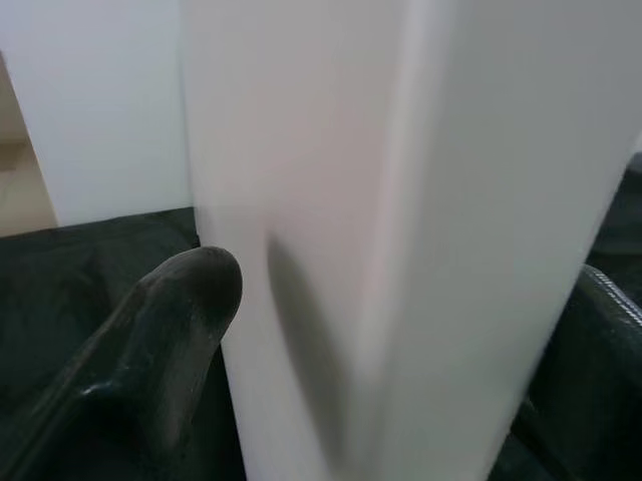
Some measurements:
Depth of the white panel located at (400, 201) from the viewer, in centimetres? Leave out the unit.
5.5
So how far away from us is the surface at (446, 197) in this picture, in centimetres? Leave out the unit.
5.5
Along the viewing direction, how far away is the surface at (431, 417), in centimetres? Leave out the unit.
7.2
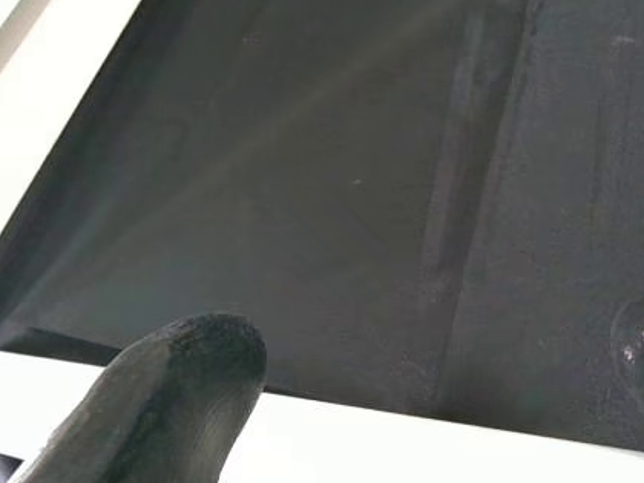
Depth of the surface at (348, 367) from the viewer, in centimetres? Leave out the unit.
18.4
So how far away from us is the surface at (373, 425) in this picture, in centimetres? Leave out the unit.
14.7
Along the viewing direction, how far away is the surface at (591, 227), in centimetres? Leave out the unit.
16.4
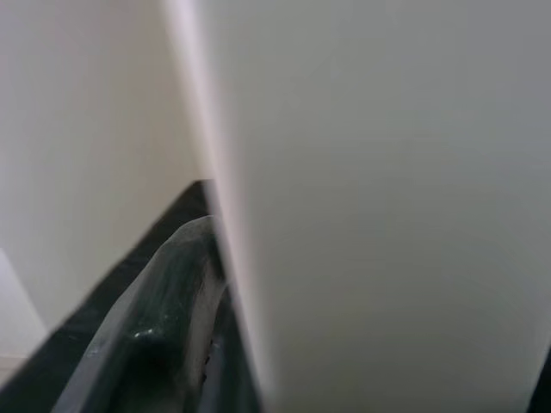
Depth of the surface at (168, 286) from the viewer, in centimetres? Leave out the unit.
6.3
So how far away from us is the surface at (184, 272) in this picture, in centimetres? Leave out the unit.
6.6
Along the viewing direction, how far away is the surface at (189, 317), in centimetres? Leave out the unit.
6.3
